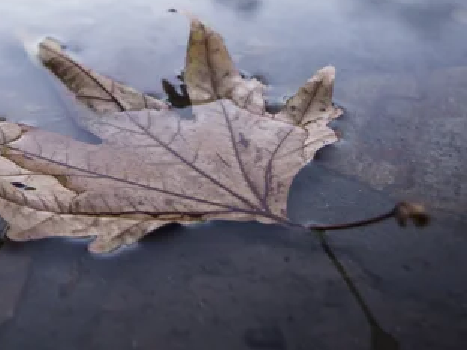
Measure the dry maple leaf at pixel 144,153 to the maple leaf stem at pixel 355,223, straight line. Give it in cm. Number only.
7.7
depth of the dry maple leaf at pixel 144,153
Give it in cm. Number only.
42.2
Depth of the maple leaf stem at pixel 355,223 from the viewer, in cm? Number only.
40.5
